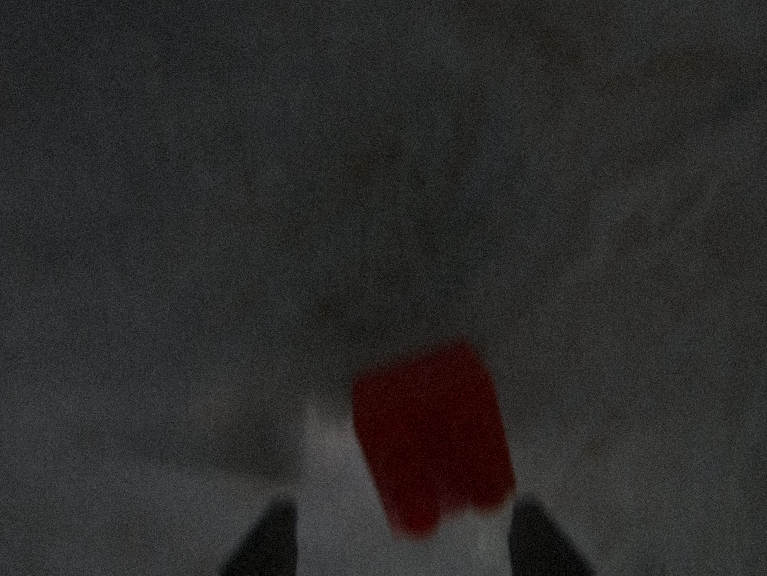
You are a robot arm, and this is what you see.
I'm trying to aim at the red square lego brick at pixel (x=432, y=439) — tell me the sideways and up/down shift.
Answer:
Slide 0.6 centimeters to the right and 2.5 centimeters up.
